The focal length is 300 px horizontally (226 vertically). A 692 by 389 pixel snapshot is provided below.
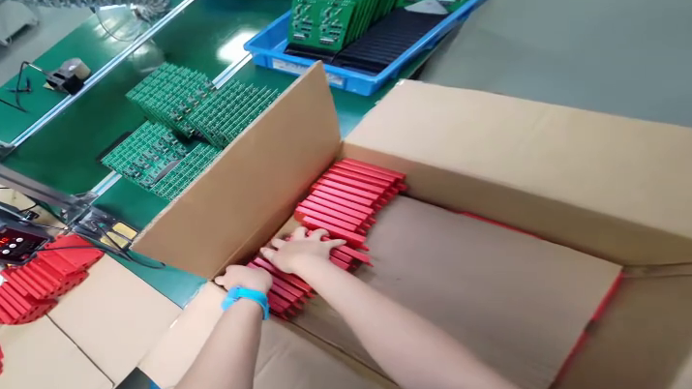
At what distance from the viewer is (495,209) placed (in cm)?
61.5

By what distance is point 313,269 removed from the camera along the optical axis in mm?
416

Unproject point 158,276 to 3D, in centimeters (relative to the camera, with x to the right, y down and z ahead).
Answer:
(-36.0, 22.7, 52.6)

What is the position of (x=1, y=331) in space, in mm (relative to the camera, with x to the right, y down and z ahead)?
(-671, 386, 380)

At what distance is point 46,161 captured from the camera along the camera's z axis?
745 mm

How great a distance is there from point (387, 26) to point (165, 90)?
0.56 m

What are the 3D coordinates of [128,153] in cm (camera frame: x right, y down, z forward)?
(-40.6, -11.7, 49.6)

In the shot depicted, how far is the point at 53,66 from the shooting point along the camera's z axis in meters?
0.87

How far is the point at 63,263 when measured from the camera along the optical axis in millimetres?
444

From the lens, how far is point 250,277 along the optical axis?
0.39 m

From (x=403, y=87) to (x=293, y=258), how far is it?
17.97 inches

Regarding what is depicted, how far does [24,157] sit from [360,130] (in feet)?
3.34

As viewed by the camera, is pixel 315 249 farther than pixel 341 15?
No

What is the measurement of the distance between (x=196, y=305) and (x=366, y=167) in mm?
432

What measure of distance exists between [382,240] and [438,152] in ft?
0.70

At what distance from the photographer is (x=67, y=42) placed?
938mm

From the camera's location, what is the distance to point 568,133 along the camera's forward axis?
641 millimetres

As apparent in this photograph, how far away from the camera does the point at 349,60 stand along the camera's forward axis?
31.14 inches

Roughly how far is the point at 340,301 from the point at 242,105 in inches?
18.84

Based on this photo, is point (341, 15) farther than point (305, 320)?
Yes
